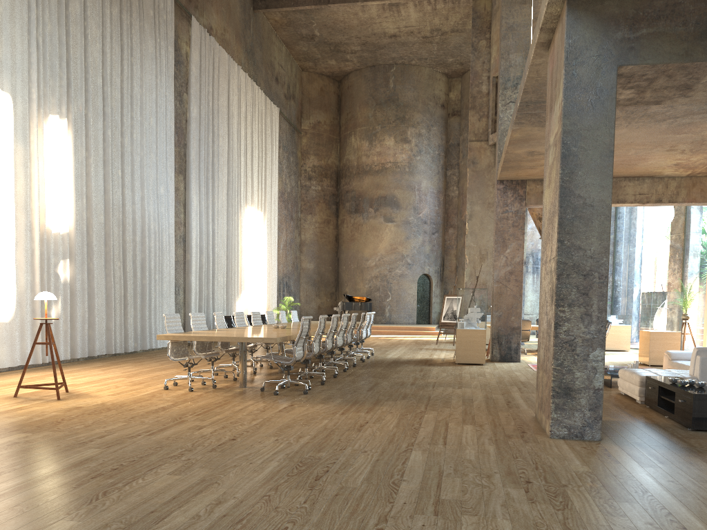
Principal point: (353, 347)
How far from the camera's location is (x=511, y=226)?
12.8 metres

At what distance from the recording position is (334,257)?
2874cm

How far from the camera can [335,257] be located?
28.8 meters

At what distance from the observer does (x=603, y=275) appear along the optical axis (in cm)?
533

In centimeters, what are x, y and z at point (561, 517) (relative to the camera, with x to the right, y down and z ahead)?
(118, 96, 343)

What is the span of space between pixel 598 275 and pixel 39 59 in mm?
9886

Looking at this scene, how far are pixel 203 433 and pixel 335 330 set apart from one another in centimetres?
484

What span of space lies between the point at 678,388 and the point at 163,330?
1175cm

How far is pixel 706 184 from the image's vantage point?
1212cm

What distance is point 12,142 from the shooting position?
9.68 meters

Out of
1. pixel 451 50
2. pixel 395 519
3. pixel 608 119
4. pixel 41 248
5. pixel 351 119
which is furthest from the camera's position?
pixel 351 119

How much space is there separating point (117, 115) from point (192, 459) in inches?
414

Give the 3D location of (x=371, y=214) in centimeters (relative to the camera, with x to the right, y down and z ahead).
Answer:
(81, -584, 2681)

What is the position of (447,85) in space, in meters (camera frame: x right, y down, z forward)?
(4.27, -11.88, 27.52)

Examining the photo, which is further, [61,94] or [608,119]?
[61,94]

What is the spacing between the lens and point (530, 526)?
3277 millimetres

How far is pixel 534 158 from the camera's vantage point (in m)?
10.9

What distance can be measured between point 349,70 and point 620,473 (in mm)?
26210

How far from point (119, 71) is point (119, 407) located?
352 inches

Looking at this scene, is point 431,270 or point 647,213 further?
point 647,213

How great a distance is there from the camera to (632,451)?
5.04 metres

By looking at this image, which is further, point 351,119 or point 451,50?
point 351,119

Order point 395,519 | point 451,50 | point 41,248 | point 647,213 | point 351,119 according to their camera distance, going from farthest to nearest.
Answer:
point 647,213, point 351,119, point 451,50, point 41,248, point 395,519
